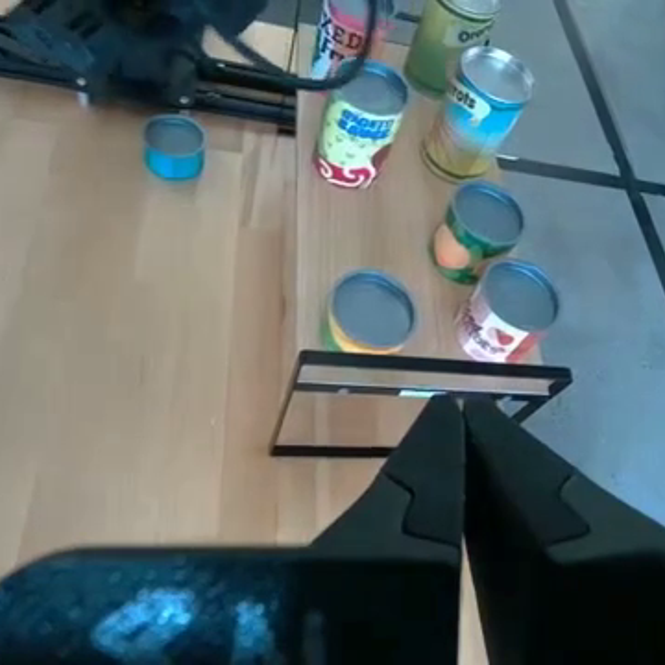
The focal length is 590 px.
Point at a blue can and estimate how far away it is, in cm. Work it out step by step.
Location: (172, 135)
Edge pixels: (145, 146), (204, 146)
Apparent size = 204 - 145 = 59 px
True size ≈ 6.0 cm
Distance from the camera = focal length × true size / apparent size = 590 × 6.0 / 59 = 60.0 cm
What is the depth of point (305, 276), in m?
0.452
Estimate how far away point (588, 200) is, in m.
2.223
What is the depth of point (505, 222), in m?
0.468
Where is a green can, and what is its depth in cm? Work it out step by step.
Location: (477, 237)
Edge pixels: (454, 279), (501, 189)
Apparent size = √((501 - 454)² + (279 - 189)²) = 102 px
True size ≈ 8.2 cm
Distance from the camera = focal length × true size / apparent size = 590 × 8.2 / 102 = 47.4 cm
